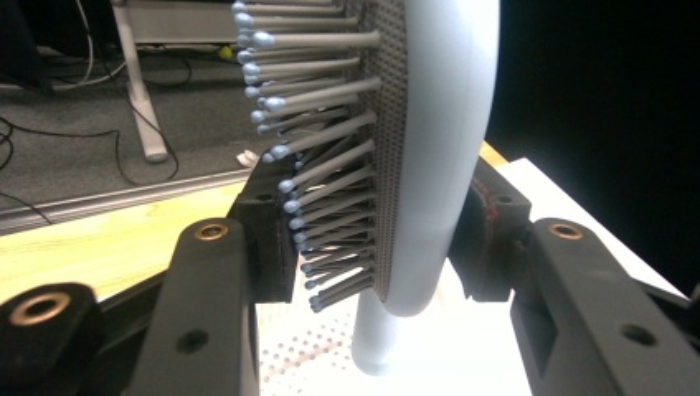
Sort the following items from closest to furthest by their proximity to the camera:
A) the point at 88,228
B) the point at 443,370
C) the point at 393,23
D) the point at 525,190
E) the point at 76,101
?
1. the point at 393,23
2. the point at 443,370
3. the point at 88,228
4. the point at 525,190
5. the point at 76,101

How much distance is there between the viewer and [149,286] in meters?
0.073

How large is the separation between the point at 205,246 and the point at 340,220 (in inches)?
1.28

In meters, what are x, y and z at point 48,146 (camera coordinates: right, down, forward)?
(-1.007, -0.175, 1.185)

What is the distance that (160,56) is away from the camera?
1686 millimetres

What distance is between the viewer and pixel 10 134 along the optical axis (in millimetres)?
1180

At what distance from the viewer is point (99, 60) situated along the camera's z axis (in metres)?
1.433

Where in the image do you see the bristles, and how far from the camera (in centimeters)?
(321,157), 8.8 centimeters

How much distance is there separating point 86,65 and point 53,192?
0.659 meters

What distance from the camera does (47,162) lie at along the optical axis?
113.8cm

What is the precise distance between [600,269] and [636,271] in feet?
1.442

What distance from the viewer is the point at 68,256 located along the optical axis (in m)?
0.295

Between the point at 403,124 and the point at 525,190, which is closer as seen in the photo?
the point at 403,124

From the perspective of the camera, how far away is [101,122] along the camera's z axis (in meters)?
1.306

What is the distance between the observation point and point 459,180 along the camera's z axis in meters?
0.075

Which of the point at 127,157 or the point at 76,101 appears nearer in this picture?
the point at 127,157

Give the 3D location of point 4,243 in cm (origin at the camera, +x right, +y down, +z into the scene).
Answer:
(-28.3, 3.7, 29.1)

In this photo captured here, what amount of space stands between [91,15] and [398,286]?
1552mm
